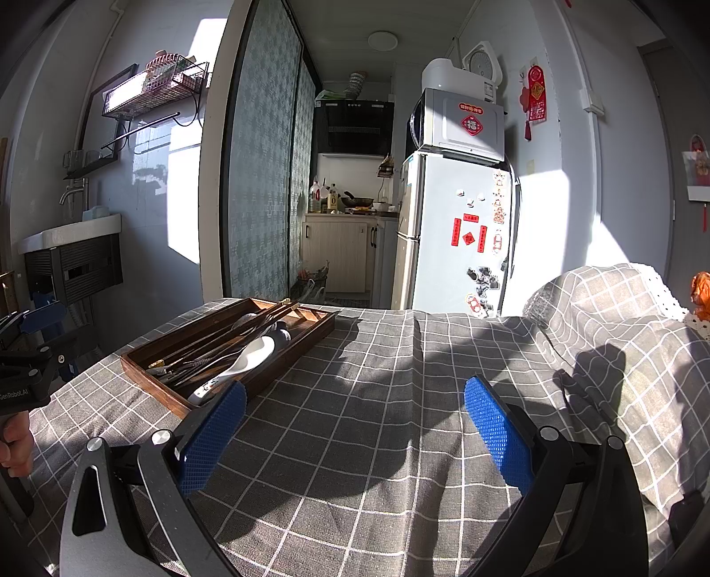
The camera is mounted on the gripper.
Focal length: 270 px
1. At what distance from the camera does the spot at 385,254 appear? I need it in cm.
Approximately 130.4 cm
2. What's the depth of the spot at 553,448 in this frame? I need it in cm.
Approximately 5.0 cm
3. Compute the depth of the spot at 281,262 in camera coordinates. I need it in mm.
Approximately 1714 mm
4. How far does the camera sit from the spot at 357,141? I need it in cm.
Approximately 230.2 cm
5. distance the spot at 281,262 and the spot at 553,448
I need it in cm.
Approximately 176.6 cm
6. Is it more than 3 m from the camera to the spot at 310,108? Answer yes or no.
No
